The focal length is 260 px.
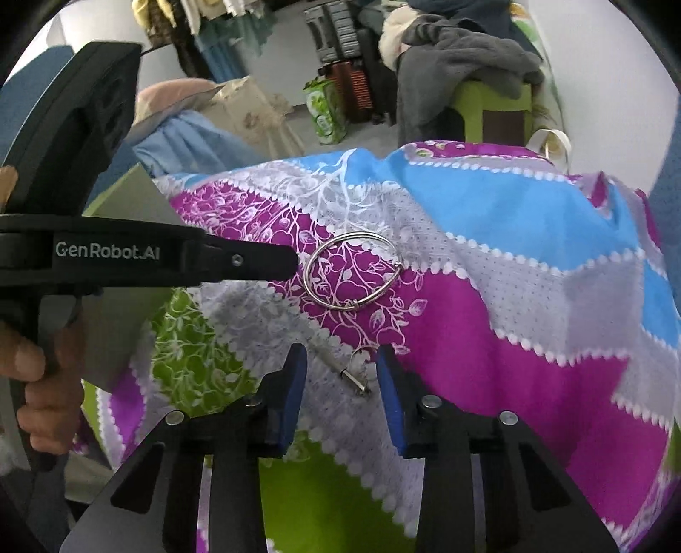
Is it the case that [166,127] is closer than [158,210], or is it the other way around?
[158,210]

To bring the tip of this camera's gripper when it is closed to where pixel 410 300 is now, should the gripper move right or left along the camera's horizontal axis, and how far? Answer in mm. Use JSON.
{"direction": "right", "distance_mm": 40}

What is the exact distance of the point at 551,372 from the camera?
0.322 ft

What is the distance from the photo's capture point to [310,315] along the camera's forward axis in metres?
0.158

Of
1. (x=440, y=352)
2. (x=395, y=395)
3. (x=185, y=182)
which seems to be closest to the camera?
(x=395, y=395)

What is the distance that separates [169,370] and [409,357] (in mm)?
154

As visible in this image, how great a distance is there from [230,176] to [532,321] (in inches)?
11.86

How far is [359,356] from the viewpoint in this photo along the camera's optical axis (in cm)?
13.6

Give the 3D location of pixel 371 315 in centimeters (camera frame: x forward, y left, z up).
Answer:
(14.9, -1.9, -1.8)

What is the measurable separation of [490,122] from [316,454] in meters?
0.604

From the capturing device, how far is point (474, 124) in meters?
0.404

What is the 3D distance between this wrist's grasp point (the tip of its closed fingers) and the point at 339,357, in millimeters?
10

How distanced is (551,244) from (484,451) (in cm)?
13.6

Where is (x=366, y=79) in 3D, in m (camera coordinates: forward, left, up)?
(1.116, -0.157, 1.131)

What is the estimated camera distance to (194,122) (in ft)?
1.435

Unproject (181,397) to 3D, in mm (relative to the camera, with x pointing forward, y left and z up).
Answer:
(135, 101, -73)

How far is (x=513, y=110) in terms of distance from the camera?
1.229ft

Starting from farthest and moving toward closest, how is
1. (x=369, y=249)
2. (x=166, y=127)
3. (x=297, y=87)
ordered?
(x=297, y=87)
(x=166, y=127)
(x=369, y=249)

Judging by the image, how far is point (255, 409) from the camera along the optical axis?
0.072m

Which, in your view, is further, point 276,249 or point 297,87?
point 297,87

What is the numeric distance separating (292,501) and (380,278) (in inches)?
5.44

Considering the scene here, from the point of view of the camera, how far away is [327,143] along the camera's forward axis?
126.0 centimetres

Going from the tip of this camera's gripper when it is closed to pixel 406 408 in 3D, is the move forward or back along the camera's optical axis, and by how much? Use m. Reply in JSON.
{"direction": "back", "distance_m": 0.056}

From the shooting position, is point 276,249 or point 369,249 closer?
point 276,249

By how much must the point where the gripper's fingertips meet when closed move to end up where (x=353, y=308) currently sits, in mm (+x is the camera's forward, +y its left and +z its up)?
(23, -8, 22)

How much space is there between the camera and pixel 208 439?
58 millimetres

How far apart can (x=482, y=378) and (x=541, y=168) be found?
0.154 metres
